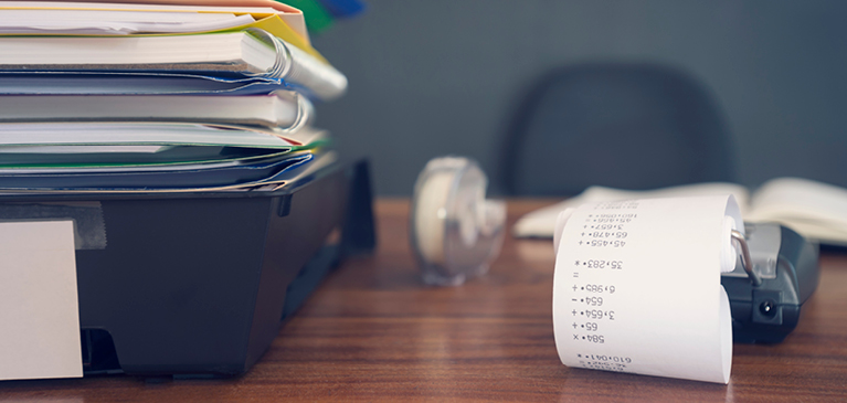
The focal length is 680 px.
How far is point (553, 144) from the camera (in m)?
1.338
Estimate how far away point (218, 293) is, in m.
0.383
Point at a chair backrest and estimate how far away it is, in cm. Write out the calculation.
Pixel: (614, 131)
Edge pixels: (506, 138), (724, 125)
Span in pixels = sqrt((724 - 506)**2 + (138 - 125)**2) = 218 px
Actual span ~ 43.0 cm
Distance from the camera = focal length * actual span / span in pixels = 680 * 43.0 / 218 = 134.1 cm
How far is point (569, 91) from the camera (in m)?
1.330
